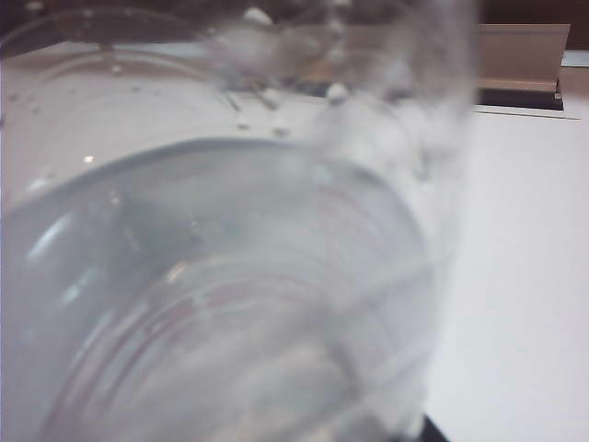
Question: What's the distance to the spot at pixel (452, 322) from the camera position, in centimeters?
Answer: 19.5 cm.

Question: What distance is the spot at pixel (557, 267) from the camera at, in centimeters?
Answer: Roughly 21.8 cm from the viewpoint.

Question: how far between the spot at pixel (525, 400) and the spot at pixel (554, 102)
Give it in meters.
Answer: I get 0.333 m.

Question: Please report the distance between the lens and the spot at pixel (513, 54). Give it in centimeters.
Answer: Roughly 44.4 cm.

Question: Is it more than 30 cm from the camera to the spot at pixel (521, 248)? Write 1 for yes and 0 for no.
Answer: 0

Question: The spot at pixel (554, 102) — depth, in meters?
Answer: Somewhere near 0.397 m.

